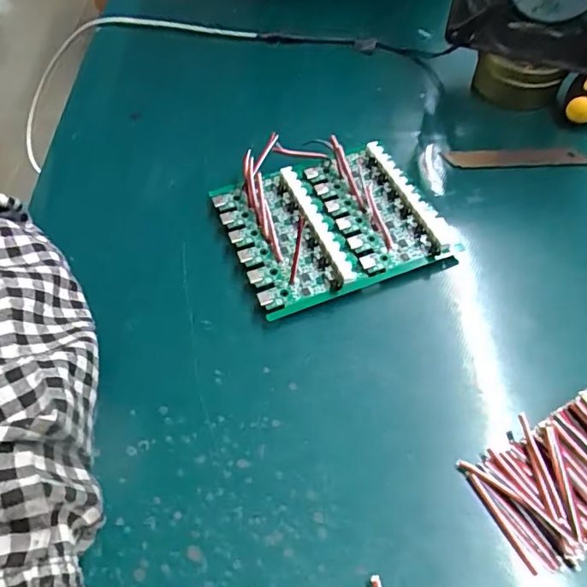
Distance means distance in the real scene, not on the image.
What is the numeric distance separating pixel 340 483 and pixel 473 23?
0.312m

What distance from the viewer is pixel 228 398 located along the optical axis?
275 millimetres

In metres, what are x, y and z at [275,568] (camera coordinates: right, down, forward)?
(-0.008, 0.118, 0.231)

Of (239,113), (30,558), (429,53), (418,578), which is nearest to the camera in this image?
(30,558)

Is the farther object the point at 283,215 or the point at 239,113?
the point at 239,113

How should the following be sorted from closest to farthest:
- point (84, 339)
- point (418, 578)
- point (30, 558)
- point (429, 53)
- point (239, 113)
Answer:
1. point (30, 558)
2. point (418, 578)
3. point (84, 339)
4. point (429, 53)
5. point (239, 113)

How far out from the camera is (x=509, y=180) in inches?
13.92

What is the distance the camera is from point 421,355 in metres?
0.288

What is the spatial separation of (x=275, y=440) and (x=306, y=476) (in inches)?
0.92

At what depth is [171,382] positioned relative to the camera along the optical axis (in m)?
0.281

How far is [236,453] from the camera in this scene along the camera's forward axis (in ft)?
0.851

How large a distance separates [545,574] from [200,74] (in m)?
0.431

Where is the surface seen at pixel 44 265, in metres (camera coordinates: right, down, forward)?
(-0.124, -0.014, 0.270)

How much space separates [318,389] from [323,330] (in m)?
0.035

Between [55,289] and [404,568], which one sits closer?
[404,568]

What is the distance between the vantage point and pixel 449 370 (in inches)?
11.12

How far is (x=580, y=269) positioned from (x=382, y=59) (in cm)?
23.3

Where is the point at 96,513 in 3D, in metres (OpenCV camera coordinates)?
(-0.076, 0.085, 0.207)

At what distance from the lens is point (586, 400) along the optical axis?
24.9cm

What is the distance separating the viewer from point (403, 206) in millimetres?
329

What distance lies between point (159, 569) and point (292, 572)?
5.7 centimetres

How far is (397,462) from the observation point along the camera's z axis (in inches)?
10.14

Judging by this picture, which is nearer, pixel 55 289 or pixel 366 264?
pixel 55 289
